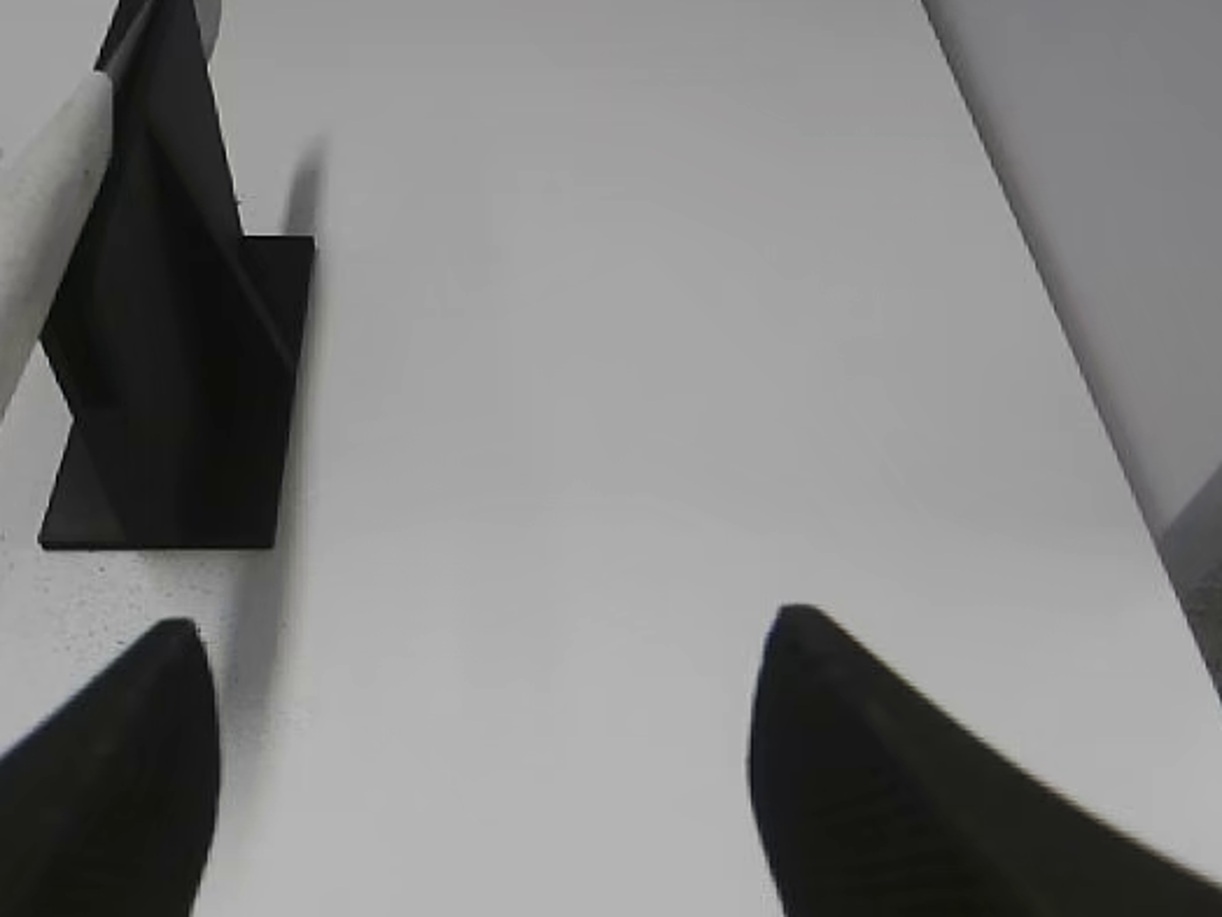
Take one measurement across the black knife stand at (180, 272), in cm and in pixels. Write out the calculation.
Actual size ≈ 16.9 cm
Edges: (144, 547), (207, 78)
Size in the image = √((207 − 144)² + (547 − 78)²) = 473 px
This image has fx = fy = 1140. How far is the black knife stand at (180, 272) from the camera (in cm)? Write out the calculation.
Distance from the camera = focal length × actual size / size in the image = 1140 × 16.9 / 473 = 40.7 cm
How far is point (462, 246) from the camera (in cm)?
48.7
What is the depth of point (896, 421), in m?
0.43
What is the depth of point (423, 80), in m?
0.56
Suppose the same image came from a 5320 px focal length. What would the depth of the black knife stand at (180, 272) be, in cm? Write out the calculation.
Distance from the camera = focal length × actual size / size in the image = 5320 × 16.9 / 473 = 190.1 cm
